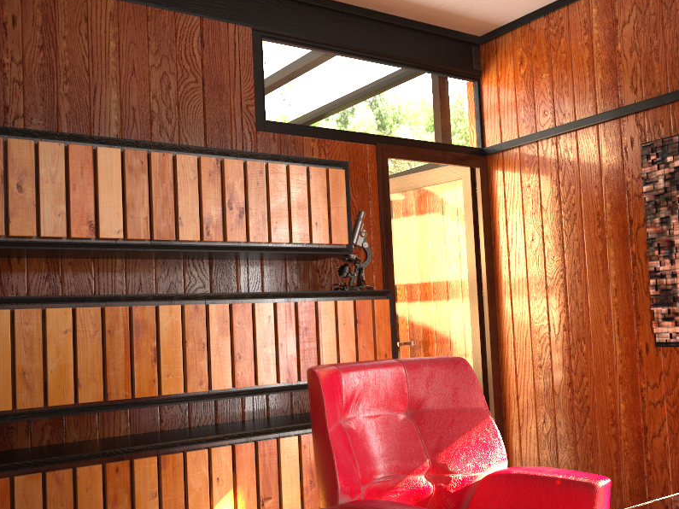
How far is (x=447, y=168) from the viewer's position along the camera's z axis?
421 centimetres

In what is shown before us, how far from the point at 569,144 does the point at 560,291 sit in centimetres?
71

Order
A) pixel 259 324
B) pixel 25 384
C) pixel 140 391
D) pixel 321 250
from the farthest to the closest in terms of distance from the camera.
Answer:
pixel 321 250
pixel 259 324
pixel 140 391
pixel 25 384

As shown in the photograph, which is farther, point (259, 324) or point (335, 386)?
point (259, 324)

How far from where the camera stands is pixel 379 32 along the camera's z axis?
374 centimetres

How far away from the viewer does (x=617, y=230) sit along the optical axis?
3416mm

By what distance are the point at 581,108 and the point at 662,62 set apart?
432 millimetres

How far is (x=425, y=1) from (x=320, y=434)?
244cm

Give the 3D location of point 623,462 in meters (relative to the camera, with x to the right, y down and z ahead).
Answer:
(1.27, 0.93, 3.36)

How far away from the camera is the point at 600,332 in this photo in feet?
11.4

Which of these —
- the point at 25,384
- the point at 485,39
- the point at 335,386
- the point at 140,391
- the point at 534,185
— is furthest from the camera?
the point at 485,39

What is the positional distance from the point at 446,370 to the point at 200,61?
1.72m

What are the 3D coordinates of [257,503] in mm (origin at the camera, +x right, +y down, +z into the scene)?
(-305, 925, 2790)

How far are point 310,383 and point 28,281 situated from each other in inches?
49.9

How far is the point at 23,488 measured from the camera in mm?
2315

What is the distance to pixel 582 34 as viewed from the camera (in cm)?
359

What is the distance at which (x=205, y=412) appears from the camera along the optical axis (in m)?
3.02

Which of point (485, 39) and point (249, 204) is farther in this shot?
point (485, 39)

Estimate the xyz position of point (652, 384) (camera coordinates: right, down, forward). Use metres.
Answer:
(1.35, 0.56, 3.26)

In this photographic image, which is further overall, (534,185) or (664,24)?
(534,185)

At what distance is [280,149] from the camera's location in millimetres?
3354

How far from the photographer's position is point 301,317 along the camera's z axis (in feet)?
9.68

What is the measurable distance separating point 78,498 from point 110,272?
2.78 feet
